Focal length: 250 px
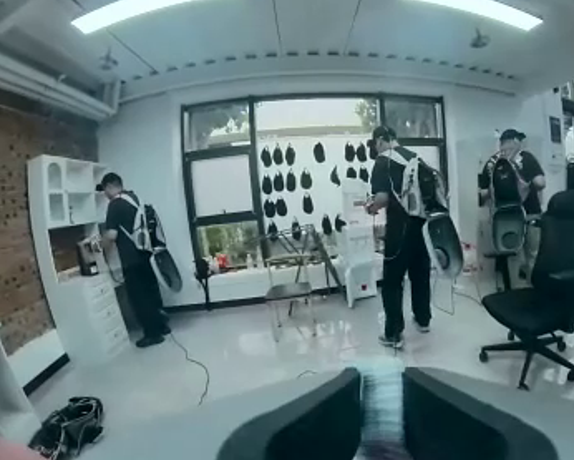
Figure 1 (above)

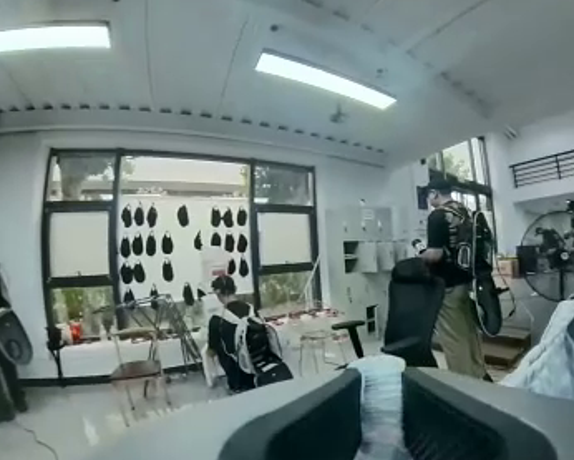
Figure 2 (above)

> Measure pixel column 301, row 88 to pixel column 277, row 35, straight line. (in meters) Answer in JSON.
{"answer_m": 0.77}
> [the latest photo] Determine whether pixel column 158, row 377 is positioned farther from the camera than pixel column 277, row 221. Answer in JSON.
{"answer": false}
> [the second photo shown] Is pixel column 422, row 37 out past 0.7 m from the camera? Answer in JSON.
{"answer": true}
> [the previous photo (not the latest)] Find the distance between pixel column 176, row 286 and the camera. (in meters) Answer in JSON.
{"answer_m": 2.80}
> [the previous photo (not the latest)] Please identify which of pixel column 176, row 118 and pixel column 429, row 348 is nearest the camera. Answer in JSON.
{"answer": "pixel column 429, row 348"}
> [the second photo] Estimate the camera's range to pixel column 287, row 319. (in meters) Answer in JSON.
{"answer_m": 3.18}
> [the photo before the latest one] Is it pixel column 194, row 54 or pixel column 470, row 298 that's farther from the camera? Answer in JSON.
{"answer": "pixel column 194, row 54"}
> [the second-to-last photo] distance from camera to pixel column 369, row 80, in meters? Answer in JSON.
{"answer_m": 2.98}
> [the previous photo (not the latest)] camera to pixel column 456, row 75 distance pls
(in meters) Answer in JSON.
{"answer_m": 2.65}
